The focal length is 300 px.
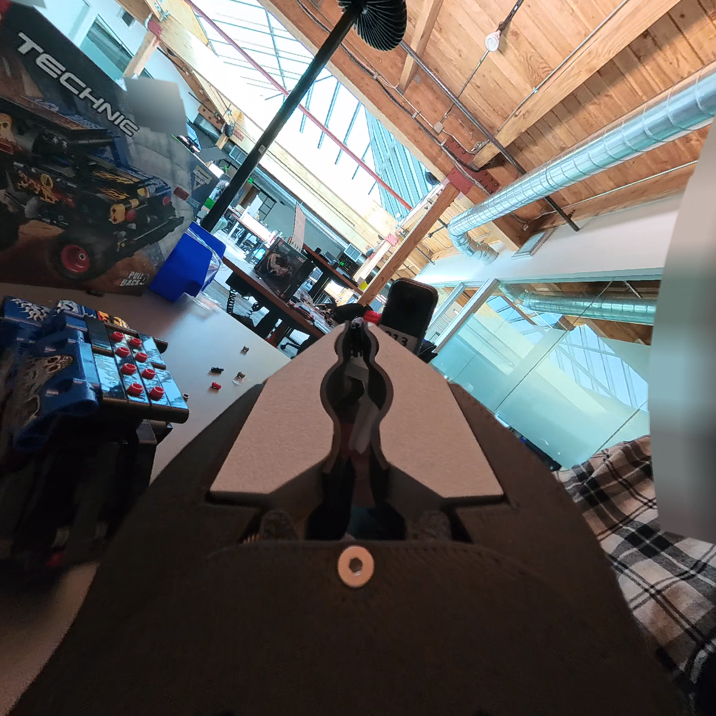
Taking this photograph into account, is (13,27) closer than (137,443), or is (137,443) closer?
(137,443)

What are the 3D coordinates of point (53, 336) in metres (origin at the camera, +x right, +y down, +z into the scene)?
(-0.132, -0.009, 0.130)

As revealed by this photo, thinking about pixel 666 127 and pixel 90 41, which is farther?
pixel 90 41

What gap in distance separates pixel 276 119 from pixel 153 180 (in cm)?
131.0

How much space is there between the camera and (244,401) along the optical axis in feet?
0.291

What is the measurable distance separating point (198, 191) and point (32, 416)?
363 millimetres

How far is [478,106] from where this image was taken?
11.140 ft

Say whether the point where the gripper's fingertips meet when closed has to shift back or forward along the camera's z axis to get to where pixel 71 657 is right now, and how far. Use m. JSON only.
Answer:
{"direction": "back", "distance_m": 0.109}

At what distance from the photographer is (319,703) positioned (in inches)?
1.45

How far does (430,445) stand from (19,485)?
152 mm

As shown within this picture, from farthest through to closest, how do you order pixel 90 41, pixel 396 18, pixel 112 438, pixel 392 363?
pixel 90 41
pixel 396 18
pixel 112 438
pixel 392 363

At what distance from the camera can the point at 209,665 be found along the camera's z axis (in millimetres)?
40

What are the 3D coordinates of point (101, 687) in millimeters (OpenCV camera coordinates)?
(-32, 42, 38)

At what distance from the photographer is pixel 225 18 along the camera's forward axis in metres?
4.415

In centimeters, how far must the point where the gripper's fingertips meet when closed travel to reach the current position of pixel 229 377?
29.2

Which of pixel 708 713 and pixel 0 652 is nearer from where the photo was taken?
pixel 0 652

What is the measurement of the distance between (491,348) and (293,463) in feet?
12.115

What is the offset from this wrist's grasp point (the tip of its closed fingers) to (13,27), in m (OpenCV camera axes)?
(-0.197, -0.174, 0.021)

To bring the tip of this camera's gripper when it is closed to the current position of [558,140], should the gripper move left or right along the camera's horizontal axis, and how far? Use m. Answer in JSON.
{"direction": "right", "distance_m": 2.048}

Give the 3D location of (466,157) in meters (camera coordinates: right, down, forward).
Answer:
(1.396, -2.570, 3.859)

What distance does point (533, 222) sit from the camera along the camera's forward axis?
13.664 ft

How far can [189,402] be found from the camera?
29.3cm

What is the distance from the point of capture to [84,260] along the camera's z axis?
30.5cm

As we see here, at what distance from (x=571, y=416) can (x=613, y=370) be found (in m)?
0.433

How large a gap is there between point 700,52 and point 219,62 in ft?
20.136

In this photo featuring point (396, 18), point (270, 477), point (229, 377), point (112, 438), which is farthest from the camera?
point (396, 18)

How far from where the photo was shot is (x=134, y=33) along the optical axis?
495.8cm
